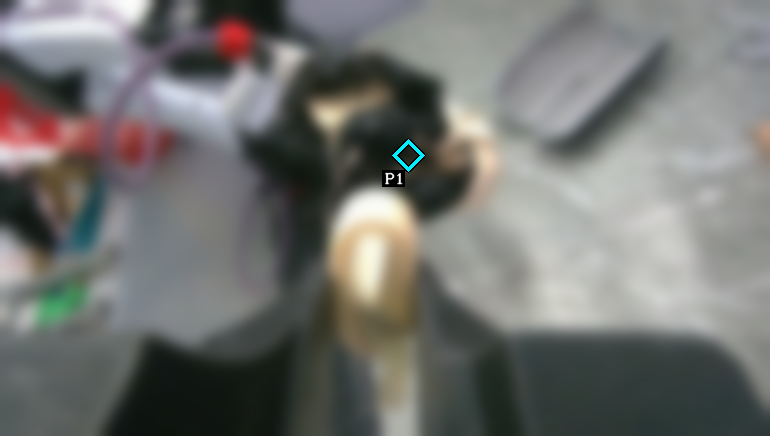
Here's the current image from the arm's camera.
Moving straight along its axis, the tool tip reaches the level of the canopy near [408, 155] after 13 cm.
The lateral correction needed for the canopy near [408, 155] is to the right.
